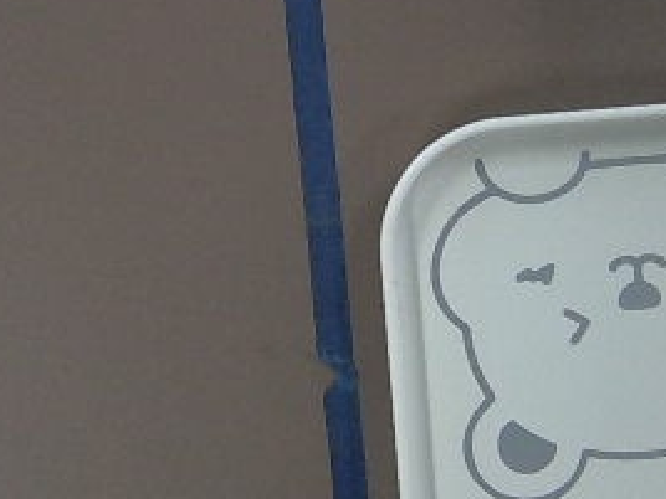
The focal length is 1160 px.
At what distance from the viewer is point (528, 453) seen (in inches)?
13.13

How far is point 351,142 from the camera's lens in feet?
1.057

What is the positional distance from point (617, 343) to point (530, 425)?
0.033 m

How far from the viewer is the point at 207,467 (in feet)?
1.085

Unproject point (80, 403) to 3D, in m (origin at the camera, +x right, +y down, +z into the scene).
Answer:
(-0.072, 0.044, 0.326)

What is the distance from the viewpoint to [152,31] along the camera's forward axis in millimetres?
314

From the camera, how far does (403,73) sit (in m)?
0.321

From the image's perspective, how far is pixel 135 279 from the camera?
1.058 ft

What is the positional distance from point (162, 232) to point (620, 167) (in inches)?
5.04

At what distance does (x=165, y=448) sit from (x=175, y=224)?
0.211 feet

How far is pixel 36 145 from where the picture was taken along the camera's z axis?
316 millimetres

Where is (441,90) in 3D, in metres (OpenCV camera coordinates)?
(0.030, -0.044, 0.322)

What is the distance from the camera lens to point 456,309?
32.7cm

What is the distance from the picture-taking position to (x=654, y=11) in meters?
0.323

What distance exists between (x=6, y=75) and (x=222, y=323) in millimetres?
92

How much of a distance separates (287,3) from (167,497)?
0.144m

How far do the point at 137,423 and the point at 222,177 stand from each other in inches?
2.92

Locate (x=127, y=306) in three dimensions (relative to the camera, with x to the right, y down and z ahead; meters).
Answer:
(-0.058, 0.016, 0.323)
